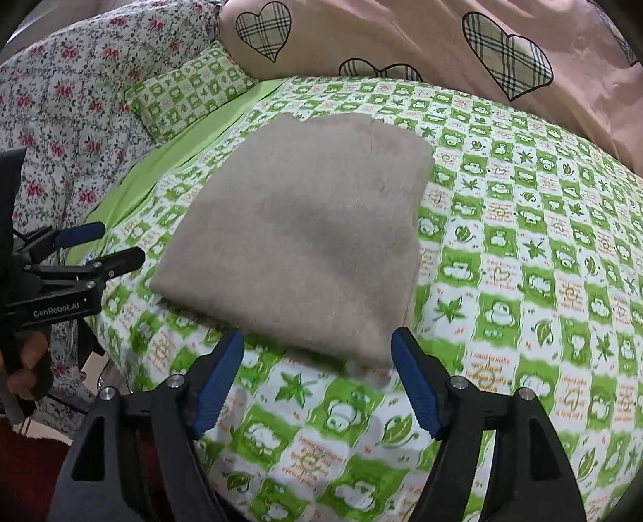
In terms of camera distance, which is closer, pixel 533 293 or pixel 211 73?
pixel 533 293

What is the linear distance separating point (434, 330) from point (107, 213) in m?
0.529

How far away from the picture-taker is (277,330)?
0.166 m

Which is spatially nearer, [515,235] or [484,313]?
[484,313]

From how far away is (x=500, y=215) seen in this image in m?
0.225

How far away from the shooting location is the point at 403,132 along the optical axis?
277mm

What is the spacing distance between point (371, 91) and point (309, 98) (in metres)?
0.131

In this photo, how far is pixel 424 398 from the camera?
73 millimetres

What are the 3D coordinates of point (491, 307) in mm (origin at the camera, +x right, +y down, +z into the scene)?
(130, 35, 161)

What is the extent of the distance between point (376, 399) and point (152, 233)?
0.331 meters

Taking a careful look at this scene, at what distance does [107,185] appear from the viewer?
0.416 metres

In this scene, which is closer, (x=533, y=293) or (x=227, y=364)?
(x=227, y=364)

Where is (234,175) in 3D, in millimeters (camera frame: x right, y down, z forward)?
(-86, -86, 234)

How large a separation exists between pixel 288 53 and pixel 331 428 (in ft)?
2.416

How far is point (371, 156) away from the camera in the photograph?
9.37 inches

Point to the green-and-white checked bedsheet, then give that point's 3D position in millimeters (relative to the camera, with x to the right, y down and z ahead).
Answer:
(526, 281), at (175, 17, 165)

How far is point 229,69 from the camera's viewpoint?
54.2 cm

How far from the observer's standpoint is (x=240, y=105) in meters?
0.534
